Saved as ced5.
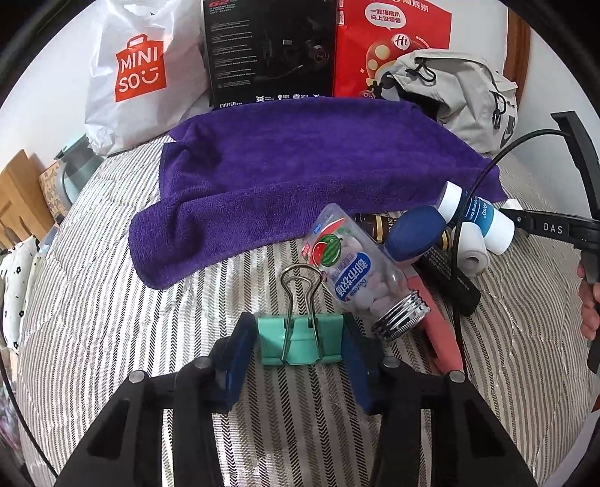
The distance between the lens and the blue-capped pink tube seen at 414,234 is 0.103 metres.
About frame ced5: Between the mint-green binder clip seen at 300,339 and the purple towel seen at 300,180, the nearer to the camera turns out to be the mint-green binder clip.
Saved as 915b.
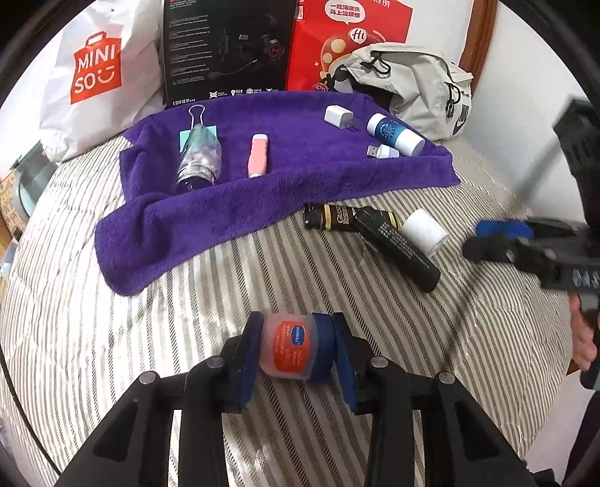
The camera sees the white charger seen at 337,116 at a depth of 0.263 metres.
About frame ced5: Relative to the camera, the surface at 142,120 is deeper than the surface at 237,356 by 0.169 metres.
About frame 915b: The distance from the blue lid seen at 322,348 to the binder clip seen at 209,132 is 0.203 metres.
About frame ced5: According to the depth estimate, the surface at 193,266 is 0.144 metres from the camera.
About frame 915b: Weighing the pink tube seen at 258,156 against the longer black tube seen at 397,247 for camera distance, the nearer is the longer black tube.
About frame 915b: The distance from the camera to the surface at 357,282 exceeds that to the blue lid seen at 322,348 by 0.048 metres.
